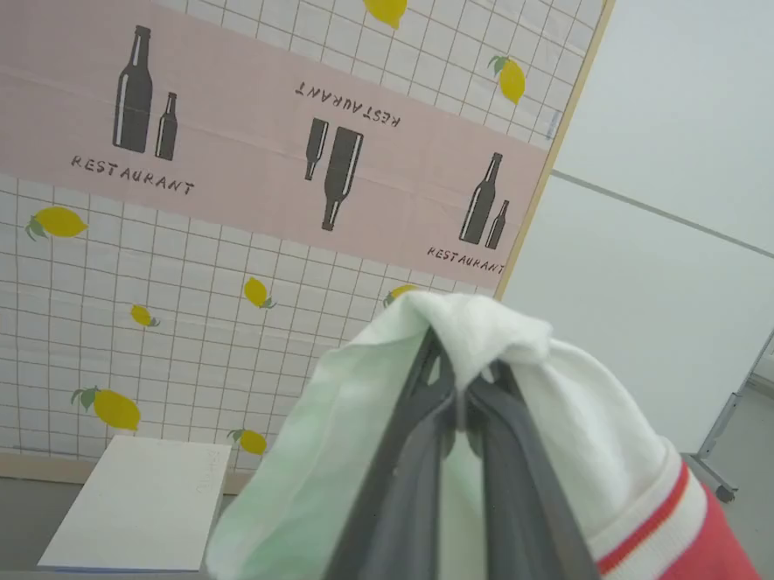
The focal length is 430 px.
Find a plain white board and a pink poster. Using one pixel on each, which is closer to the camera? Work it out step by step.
Plain white board: at (137, 521), depth ≈ 68.6 cm
Pink poster: at (102, 97), depth ≈ 61.4 cm
Compare the depths: 61.4 < 68.6
Closer to the camera: pink poster
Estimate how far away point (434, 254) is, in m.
0.855
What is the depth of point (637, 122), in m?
1.062
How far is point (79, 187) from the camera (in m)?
0.649
